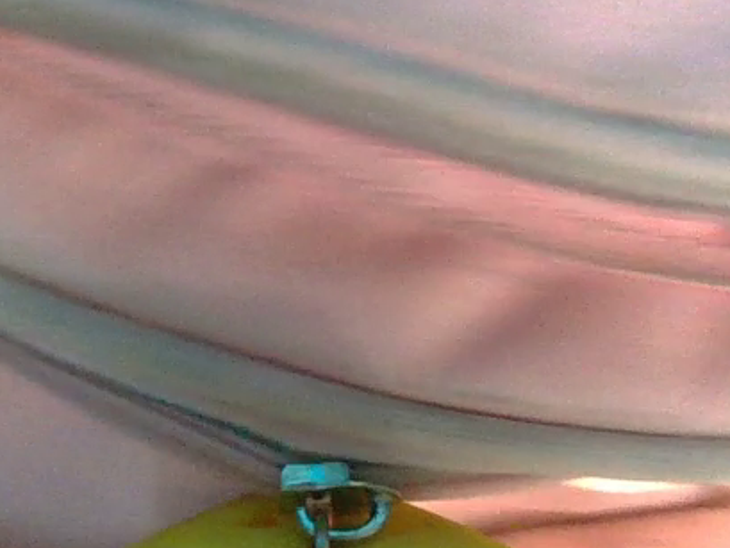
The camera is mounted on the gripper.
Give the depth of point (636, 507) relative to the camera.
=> Around 3.7 inches
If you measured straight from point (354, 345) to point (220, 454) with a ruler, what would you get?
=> Around 0.9 inches
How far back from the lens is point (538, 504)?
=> Around 3.6 inches
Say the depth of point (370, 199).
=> Around 3.3 inches
